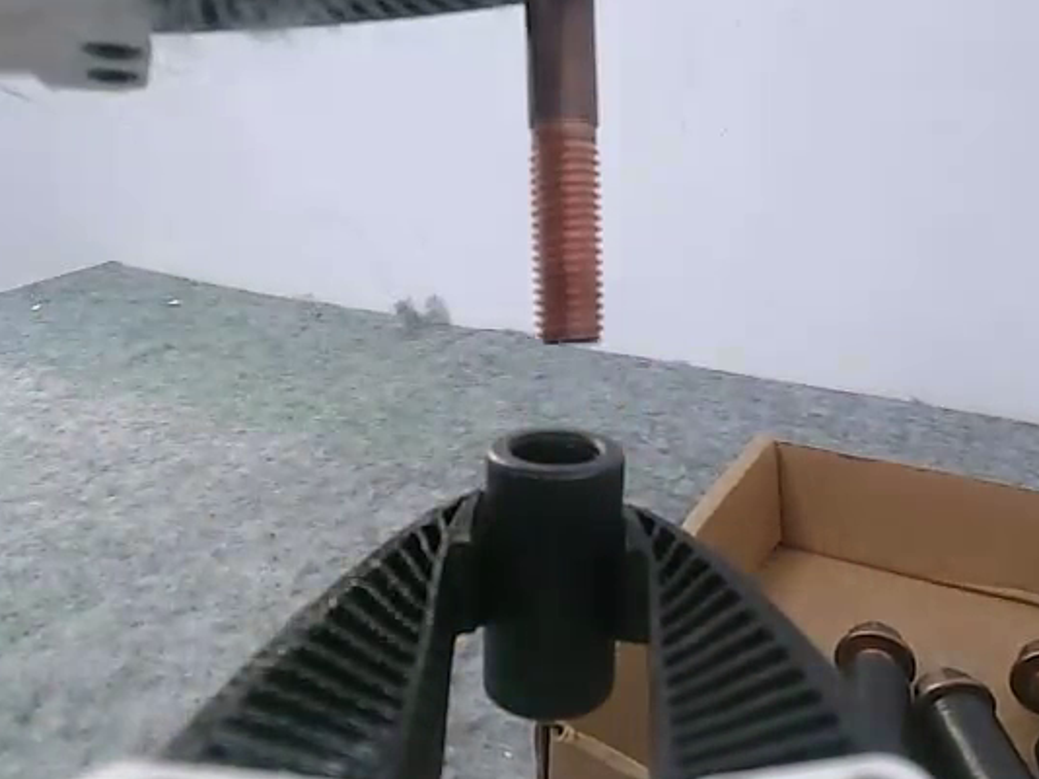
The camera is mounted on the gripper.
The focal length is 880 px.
<question>In this image, which is closer: the box at (899, 505) or the upright sleeve at (553, 602)?</question>
<answer>upright sleeve</answer>
